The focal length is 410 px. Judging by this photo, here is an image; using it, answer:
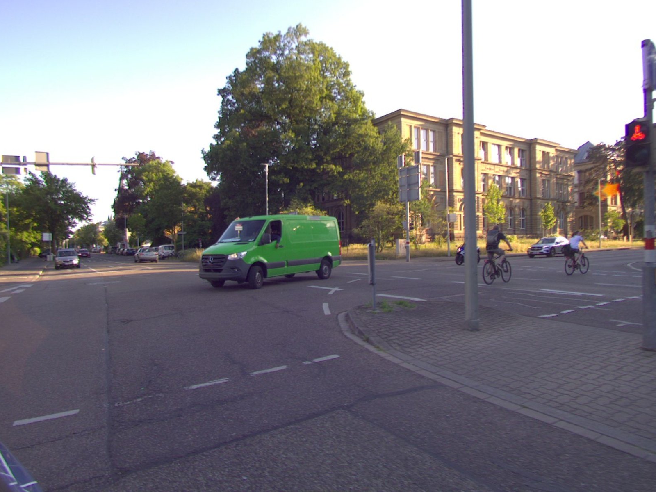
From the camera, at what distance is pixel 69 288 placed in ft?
49.1

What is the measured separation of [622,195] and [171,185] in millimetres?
72328

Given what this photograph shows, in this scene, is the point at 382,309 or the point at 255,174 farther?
the point at 255,174

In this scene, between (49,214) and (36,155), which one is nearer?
(36,155)

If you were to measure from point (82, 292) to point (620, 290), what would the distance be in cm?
1591

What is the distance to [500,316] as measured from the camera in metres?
7.28

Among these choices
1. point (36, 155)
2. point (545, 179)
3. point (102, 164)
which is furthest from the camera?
point (545, 179)

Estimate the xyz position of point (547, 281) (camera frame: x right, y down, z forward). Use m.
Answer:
(7.02, 1.12, 13.22)

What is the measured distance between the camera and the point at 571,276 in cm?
1531

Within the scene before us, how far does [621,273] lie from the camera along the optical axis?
16.6 meters

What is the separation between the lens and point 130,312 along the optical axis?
29.5 feet

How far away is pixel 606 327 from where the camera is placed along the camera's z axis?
645cm

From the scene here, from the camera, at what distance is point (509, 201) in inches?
2394

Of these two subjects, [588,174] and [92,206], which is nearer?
[92,206]

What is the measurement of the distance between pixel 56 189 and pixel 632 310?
69.9m

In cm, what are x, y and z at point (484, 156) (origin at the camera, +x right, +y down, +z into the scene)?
(2214, -1226, 5831)

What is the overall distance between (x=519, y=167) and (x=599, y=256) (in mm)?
35448

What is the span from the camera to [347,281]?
14730 mm

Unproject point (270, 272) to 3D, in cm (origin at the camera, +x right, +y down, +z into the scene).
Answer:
(-185, 81, 1307)

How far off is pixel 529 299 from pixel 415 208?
26682mm

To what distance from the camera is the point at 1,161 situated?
747 inches

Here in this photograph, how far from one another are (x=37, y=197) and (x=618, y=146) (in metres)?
92.8

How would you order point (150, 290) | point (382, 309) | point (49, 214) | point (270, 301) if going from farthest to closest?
point (49, 214)
point (150, 290)
point (270, 301)
point (382, 309)
